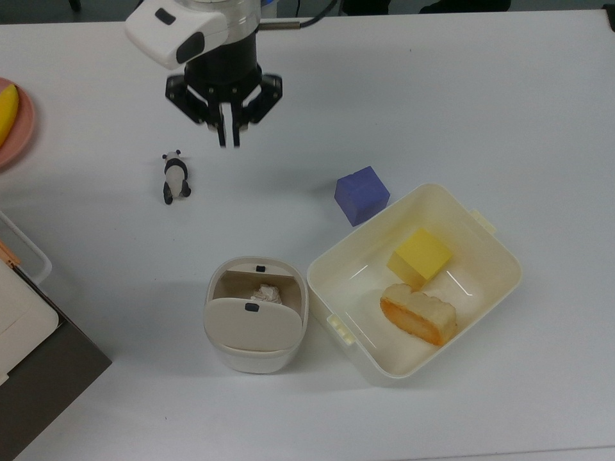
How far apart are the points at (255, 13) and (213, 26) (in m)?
0.049
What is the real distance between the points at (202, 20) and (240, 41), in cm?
6.3
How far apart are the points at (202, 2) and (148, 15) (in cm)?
5.4
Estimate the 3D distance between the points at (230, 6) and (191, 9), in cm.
3.5
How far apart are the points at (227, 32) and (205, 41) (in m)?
0.021
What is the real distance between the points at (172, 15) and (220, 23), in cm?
4.3
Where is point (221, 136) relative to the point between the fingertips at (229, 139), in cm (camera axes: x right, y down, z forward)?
-0.8, 0.0, -2.0
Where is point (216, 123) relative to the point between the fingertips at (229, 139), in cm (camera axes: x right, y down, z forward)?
-1.1, -1.1, -4.2
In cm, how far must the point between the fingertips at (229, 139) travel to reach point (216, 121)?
4.9
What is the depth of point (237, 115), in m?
0.661
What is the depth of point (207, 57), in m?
0.557
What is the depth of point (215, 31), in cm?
51.5
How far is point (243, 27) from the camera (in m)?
0.530
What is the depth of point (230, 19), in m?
0.515
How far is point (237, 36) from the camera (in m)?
0.535
